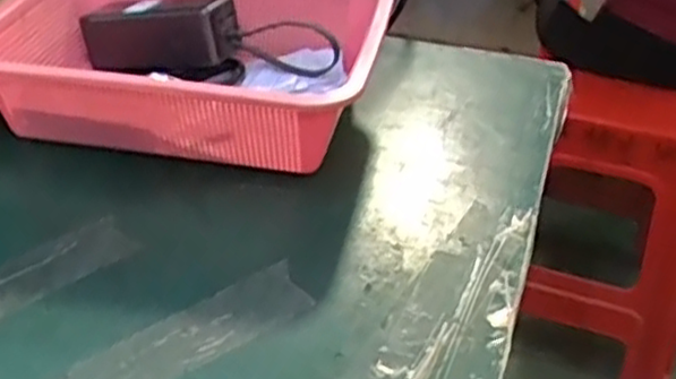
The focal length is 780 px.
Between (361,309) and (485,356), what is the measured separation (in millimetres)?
76

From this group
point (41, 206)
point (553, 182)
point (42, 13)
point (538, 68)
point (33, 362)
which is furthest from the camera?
point (553, 182)

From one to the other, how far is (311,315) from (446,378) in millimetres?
85

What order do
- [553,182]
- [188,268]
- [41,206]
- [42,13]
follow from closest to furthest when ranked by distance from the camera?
[188,268] < [41,206] < [42,13] < [553,182]

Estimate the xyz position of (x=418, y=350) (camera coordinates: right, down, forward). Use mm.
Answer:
(44, 88, 434)

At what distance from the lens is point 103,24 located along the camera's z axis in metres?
0.63

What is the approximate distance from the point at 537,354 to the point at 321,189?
882mm

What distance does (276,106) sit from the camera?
0.50 meters

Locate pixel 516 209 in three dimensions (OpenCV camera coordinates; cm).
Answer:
(12.2, 1.4, 53.8)

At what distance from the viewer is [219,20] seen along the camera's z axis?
0.62 m

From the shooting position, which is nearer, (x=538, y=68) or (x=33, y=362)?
(x=33, y=362)

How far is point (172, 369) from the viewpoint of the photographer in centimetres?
41.7

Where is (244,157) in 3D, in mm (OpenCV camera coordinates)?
(-67, -23, 554)

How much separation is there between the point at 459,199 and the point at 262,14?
0.26 m

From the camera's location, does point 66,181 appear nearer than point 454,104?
Yes

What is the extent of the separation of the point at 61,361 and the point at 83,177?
17.7 centimetres

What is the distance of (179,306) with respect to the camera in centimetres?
45.5

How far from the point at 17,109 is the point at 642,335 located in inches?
42.56

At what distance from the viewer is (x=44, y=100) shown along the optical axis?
54.2 centimetres

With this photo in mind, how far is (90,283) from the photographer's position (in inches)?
18.23

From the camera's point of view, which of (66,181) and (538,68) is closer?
(66,181)

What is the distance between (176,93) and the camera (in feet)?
1.70

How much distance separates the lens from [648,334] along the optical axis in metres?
1.30
